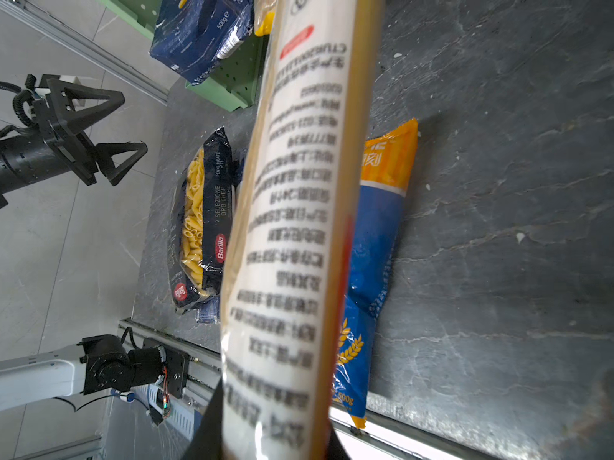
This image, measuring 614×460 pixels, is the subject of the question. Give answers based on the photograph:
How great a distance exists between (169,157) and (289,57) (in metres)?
0.75

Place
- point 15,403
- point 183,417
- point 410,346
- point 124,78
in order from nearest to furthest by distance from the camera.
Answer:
point 410,346 → point 15,403 → point 183,417 → point 124,78

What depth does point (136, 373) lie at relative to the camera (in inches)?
16.95

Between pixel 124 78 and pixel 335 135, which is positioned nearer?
pixel 335 135

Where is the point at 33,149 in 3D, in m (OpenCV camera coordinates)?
(-0.329, -0.092, 0.264)

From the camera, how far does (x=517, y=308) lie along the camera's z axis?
220 millimetres

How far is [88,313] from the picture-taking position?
631mm

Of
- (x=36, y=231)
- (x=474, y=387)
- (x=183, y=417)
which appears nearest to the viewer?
(x=474, y=387)

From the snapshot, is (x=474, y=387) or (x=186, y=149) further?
(x=186, y=149)

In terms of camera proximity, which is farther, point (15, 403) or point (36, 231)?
point (36, 231)

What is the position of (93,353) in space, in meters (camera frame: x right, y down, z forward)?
(-0.357, 0.194, 0.381)

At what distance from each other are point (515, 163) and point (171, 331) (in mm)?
583

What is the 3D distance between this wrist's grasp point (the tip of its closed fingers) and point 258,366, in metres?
0.04

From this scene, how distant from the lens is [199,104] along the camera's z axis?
63.6 centimetres

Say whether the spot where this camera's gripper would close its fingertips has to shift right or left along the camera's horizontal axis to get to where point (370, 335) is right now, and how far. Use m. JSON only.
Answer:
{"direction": "right", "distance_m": 0.071}

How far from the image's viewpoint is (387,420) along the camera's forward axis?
252mm

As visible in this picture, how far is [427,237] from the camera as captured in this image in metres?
0.27

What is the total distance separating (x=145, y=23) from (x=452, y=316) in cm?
48.2

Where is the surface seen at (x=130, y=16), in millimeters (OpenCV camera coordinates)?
(-228, -260, 303)

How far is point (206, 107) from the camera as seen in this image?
0.61m

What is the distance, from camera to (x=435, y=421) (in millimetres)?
232

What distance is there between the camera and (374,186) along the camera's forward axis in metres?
0.25

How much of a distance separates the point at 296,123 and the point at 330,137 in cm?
1.0

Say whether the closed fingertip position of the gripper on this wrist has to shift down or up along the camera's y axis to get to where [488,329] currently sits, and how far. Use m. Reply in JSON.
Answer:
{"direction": "down", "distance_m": 0.023}

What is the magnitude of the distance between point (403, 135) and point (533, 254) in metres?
0.13

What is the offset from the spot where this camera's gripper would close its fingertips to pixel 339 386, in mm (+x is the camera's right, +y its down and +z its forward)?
(42, 79, 141)

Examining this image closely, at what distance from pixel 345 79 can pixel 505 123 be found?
24.6 cm
